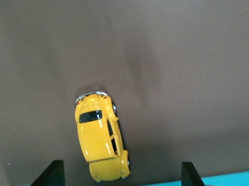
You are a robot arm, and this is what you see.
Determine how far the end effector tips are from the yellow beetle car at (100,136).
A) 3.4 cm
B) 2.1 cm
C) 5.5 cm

C

